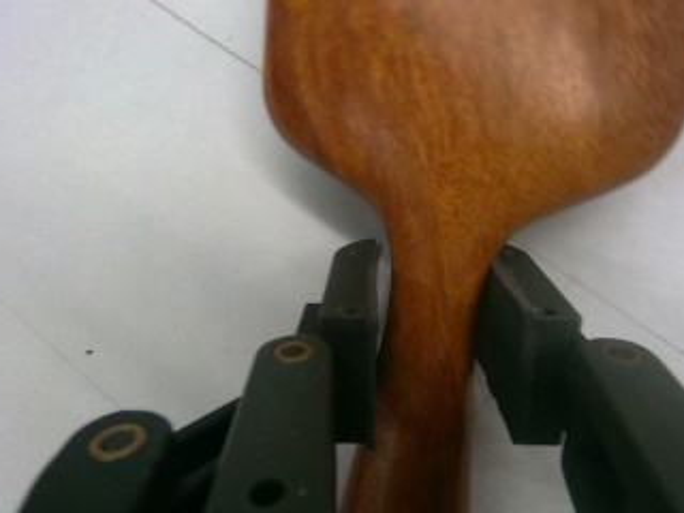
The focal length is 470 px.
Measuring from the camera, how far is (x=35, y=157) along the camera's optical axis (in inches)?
5.50

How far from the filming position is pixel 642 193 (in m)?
0.11

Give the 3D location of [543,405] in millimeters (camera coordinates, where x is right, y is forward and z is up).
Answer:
(32, 70, -23)

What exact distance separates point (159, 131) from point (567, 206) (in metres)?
0.11

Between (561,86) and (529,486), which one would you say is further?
(529,486)

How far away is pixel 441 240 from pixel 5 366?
0.12 meters

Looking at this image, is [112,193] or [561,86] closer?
[561,86]

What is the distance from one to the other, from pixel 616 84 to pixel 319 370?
0.07 metres

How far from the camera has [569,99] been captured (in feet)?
0.24

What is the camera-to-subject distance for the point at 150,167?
0.13m

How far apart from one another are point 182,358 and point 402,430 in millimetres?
66

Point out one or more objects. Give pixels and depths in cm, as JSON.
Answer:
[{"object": "paddle", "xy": [467, 118], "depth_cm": 7.6}]

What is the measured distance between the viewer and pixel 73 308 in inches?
5.15

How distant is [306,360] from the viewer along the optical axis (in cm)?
6.7

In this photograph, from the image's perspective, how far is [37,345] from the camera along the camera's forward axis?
0.13 m

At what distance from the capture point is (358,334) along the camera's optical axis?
0.234 ft

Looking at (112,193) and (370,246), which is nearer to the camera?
(370,246)

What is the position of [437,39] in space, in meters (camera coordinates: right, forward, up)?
(0.016, 0.075, 0.036)
